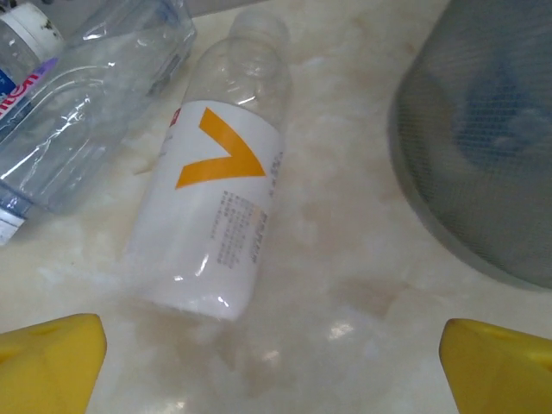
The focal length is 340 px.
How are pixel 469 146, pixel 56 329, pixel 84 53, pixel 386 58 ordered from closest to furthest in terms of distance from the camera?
pixel 56 329, pixel 469 146, pixel 84 53, pixel 386 58

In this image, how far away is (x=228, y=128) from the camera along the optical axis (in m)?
0.168

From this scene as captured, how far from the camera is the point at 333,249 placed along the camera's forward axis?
0.221 m

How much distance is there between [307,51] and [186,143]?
0.160m

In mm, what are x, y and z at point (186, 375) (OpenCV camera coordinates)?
(-47, 93, 190)

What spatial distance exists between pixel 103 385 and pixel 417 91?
25.1cm

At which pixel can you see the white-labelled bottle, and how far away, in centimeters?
(220, 207), 16.2 centimeters

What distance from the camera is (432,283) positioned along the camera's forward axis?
22.2 centimetres

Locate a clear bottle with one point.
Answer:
(86, 103)

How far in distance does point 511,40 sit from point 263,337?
18.8cm

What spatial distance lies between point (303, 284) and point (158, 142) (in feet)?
0.442

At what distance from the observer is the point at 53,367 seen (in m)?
0.074

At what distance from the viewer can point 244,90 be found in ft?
0.659

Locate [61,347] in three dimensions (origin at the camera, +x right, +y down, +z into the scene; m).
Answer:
(-0.047, 0.031, 0.076)

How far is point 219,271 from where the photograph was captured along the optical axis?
0.519ft

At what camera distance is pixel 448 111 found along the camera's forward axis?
0.588ft

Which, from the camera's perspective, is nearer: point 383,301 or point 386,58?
point 383,301

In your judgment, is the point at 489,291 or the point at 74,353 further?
the point at 489,291

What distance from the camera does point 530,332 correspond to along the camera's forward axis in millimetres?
219
